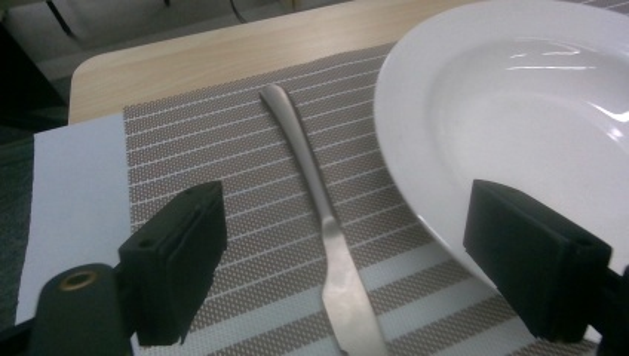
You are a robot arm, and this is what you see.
What's the length of the vector from the striped placemat at [245, 223] to the white plate at [521, 111] in centimetres?

Roughly 18.1 centimeters.

How far from the camera would you say the striped placemat at [245, 223] is in centimetres?

Roughly 17.3 centimeters.

Can you measure pixel [114, 83] to the slim silver knife at [327, 245] in centimetres?

Roughly 21.8 centimeters.

So which is further, the white plate at [521, 111] or the slim silver knife at [327, 245]?

The white plate.

Figure out whether pixel [220, 146] or pixel [238, 298] is nearer the camera.

Pixel [238, 298].

